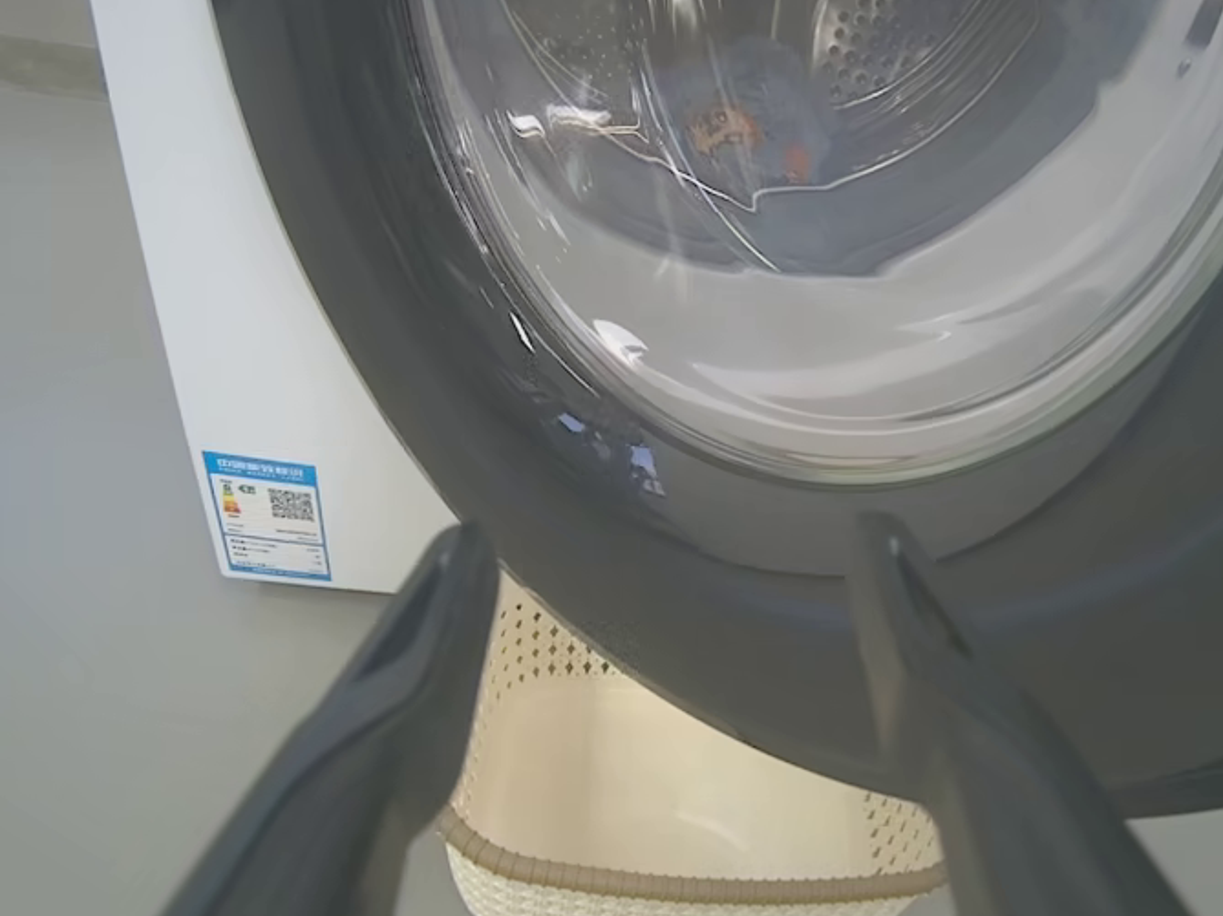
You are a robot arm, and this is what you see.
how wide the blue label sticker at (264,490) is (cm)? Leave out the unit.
6.6

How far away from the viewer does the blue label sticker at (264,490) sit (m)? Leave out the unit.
0.523

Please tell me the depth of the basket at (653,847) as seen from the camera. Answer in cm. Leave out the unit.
50.5

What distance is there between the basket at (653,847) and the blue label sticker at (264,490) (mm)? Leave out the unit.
305

